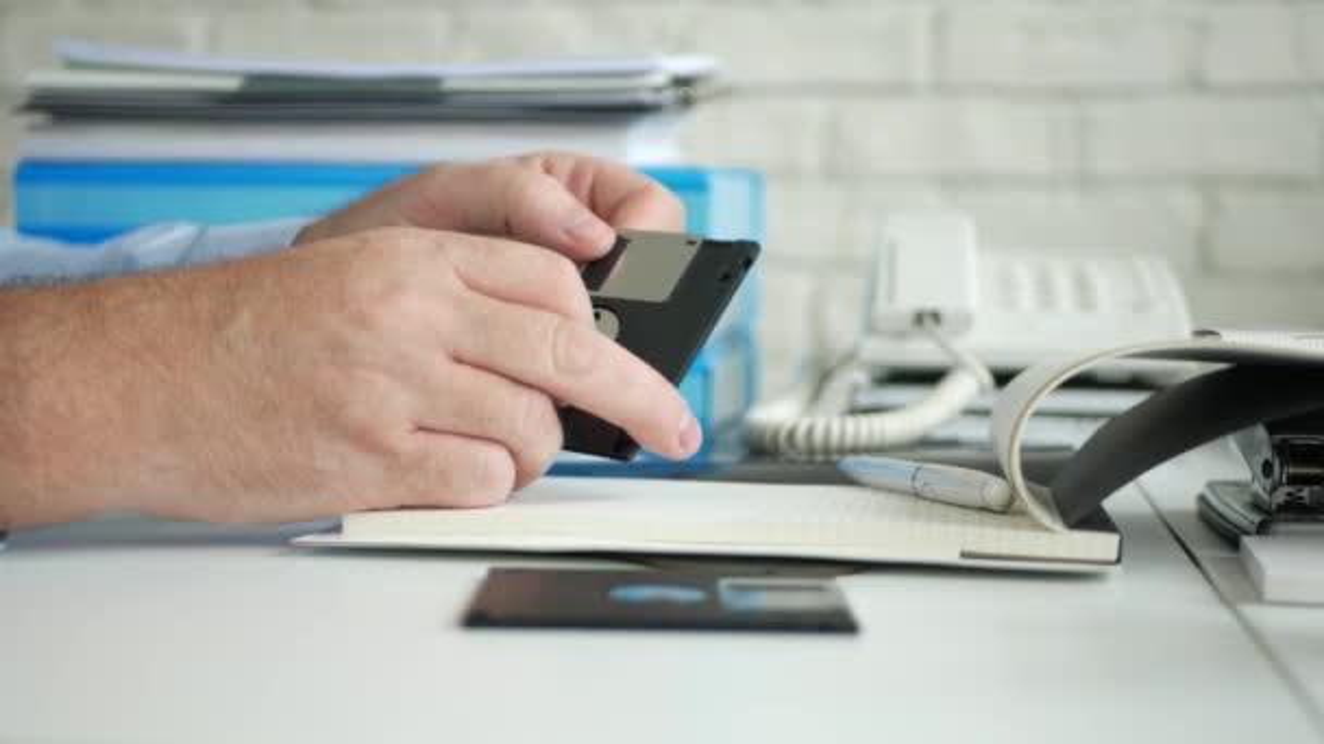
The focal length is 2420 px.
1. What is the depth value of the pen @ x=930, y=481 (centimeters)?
68.3 centimeters
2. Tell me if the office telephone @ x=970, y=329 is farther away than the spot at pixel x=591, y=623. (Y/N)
Y
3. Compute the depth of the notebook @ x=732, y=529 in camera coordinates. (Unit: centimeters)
64.7 centimeters
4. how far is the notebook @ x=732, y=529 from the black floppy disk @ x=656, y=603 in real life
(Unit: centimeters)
5.5 centimeters
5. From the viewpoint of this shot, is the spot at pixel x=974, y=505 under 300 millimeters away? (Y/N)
N
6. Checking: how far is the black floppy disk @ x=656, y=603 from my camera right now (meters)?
0.598 meters
